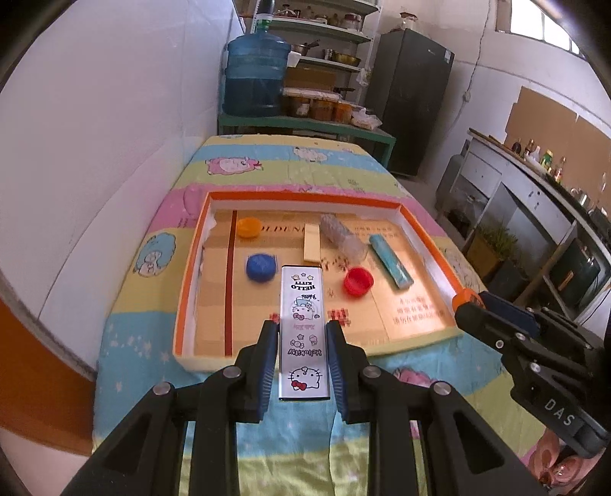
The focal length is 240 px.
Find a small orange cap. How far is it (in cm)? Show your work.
Pixel: (248, 227)
Endpoints: (236, 228), (262, 228)
Size in the image = 262 - 236 = 26 px
Real size ≈ 3.1 cm
Distance from the camera = focal length · real size / size in the image = 240 · 3.1 / 26 = 28.6 cm
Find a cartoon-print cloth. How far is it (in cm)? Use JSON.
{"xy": [290, 160], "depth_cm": 49.3}
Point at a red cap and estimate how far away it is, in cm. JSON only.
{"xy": [358, 281], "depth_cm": 25.0}
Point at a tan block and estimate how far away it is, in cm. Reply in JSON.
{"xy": [312, 244], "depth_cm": 25.5}
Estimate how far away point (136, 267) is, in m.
0.221
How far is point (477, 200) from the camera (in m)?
1.179
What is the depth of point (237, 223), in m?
0.278
